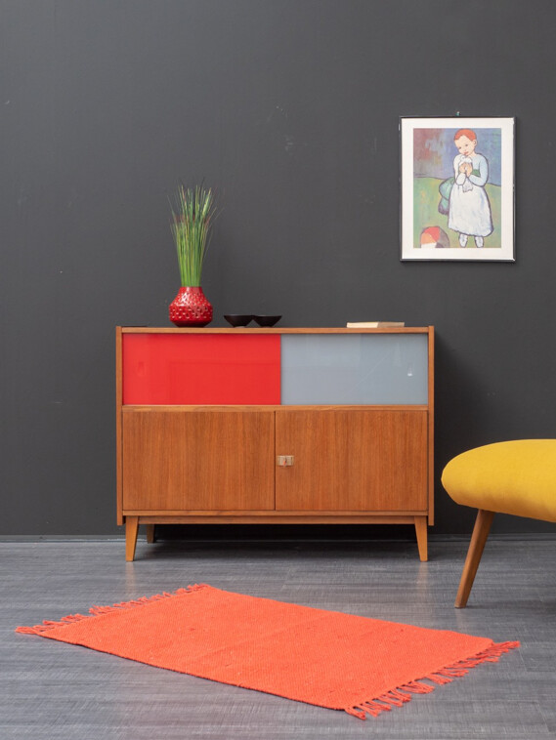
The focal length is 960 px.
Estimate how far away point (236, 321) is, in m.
3.828
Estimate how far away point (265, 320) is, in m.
3.848
